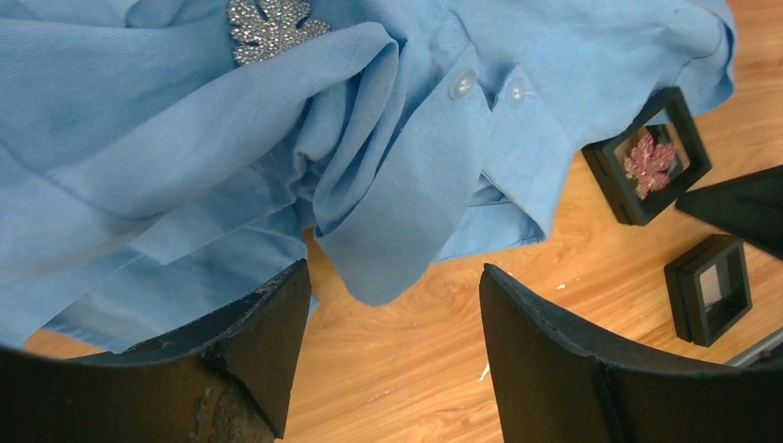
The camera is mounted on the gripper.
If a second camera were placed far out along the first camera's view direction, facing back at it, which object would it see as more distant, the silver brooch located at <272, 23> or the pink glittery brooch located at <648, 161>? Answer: The silver brooch.
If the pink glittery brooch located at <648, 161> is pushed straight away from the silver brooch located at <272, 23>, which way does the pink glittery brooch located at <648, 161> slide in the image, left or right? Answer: Right.
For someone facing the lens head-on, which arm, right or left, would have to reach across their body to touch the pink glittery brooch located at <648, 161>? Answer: Right.
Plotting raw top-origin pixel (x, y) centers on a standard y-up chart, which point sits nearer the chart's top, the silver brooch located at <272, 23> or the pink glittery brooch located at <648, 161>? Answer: The pink glittery brooch.
